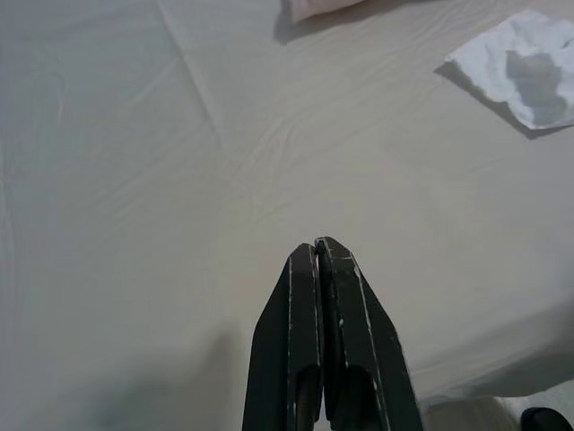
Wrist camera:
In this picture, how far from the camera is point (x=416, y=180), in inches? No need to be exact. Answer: 10 in
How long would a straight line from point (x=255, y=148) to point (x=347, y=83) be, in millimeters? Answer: 99 mm
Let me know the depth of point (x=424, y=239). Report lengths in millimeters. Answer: 244 mm
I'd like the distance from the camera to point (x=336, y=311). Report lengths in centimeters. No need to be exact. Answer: 7 cm
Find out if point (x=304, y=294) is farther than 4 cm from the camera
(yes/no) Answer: yes
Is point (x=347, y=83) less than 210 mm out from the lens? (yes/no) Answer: no
